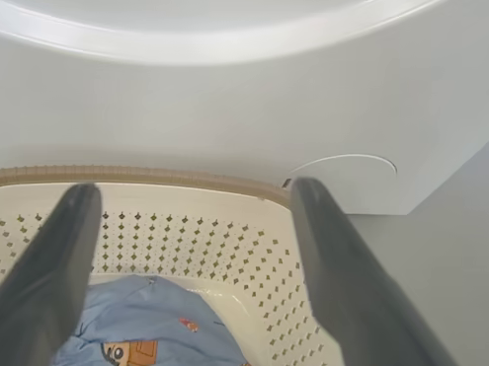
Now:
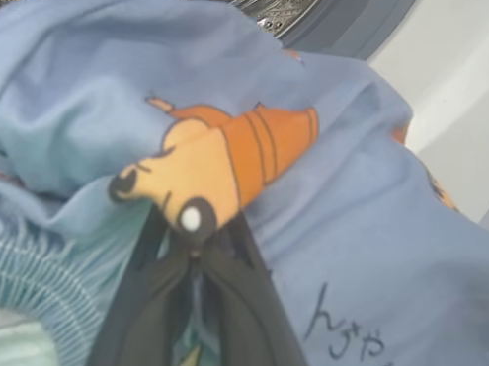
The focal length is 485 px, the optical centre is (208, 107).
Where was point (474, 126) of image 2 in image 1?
out of view
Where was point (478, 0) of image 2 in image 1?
out of view
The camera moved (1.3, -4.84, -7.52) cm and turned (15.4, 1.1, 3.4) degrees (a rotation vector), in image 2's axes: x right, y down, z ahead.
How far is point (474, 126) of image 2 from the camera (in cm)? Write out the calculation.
Match in image 1: out of view, so can't triangulate
Depth by eye ≈ 33.6 cm
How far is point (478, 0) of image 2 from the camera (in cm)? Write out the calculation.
Match in image 1: out of view, so can't triangulate
Depth by eye ≈ 29.5 cm
